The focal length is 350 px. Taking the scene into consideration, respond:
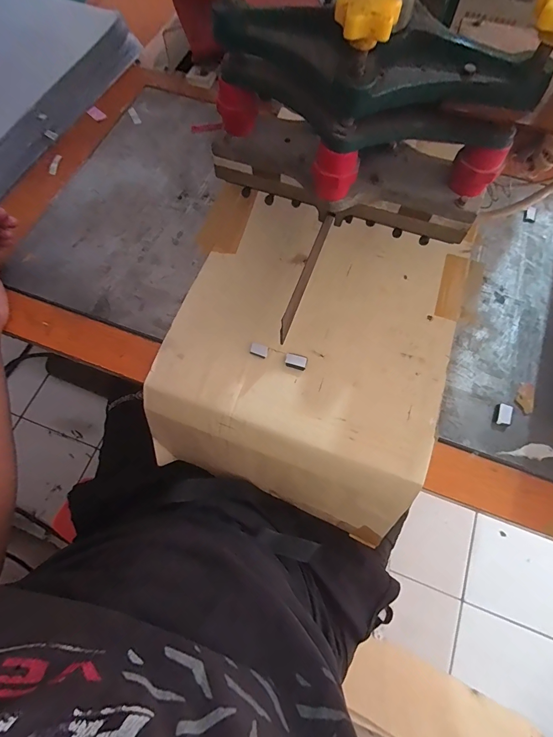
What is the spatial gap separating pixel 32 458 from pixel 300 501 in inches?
43.61

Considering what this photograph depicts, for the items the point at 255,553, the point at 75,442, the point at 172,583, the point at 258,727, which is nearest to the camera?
the point at 258,727

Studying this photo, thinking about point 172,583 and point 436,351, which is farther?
point 436,351

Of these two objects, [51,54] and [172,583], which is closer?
[172,583]

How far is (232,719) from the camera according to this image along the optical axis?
0.208 metres

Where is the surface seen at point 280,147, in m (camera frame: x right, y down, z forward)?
(0.004, -0.222, 0.349)

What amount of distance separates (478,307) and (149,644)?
452 mm

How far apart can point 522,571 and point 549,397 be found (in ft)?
3.233

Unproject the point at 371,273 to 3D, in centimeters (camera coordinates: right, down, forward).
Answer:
(11.7, -11.7, 43.0)

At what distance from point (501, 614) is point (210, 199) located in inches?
52.28

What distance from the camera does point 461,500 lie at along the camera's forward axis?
1.111 ft

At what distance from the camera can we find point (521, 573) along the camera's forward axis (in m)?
1.034

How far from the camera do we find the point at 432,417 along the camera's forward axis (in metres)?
0.357

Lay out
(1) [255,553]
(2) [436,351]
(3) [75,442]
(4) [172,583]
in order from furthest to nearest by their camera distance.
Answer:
(3) [75,442] → (2) [436,351] → (1) [255,553] → (4) [172,583]

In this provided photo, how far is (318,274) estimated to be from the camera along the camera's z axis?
0.422 m

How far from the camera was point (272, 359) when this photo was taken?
38.6cm

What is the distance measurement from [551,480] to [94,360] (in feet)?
1.610

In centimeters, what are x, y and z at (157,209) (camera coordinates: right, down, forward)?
(-15.9, -21.3, 46.8)

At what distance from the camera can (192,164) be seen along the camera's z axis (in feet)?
1.653

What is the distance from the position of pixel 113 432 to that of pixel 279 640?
0.399 m

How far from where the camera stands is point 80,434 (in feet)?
3.959

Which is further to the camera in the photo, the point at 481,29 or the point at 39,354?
the point at 39,354

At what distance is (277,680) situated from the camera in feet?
0.859
